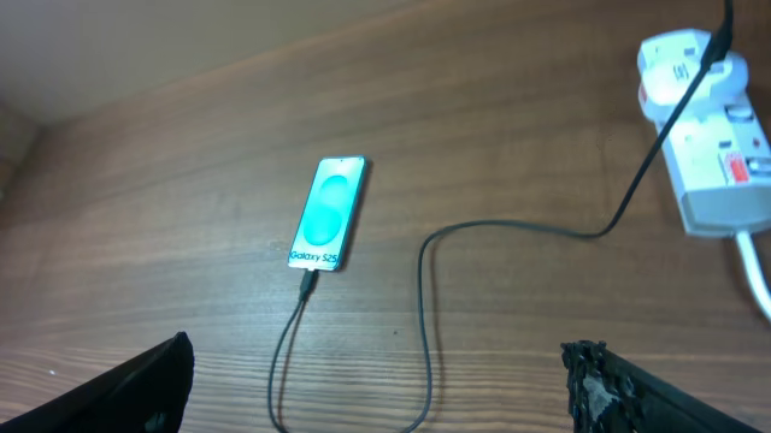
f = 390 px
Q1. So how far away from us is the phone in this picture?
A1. About 445 mm.

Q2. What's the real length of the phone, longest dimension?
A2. About 146 mm.

